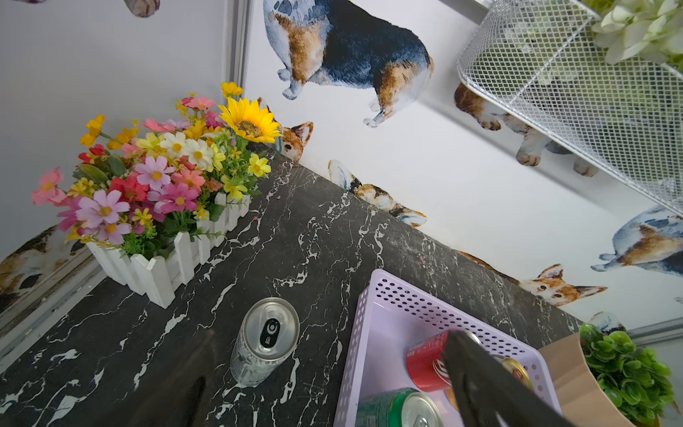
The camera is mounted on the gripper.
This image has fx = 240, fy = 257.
Please give distance of the white flower box at pixel <165, 269> from pixel <542, 158>. Answer in a sentence.
I'd say 0.658 m.
The white flower box at pixel <165, 269> and the can at pixel <264, 343>: which of them is farther from the lens? Answer in a sentence.
The white flower box is deeper.
dist pixel <274, 265> to the can at pixel <264, 343>? Tell me briefly.
Straight line: 0.212 m.
Of pixel <414, 75> and pixel <446, 155>, which is a longer way from the camera? Answer in a sentence.
I think pixel <446, 155>.
Guess how far pixel <281, 22> is from the lens. Tell me briefly.
About 0.456 m from the camera.
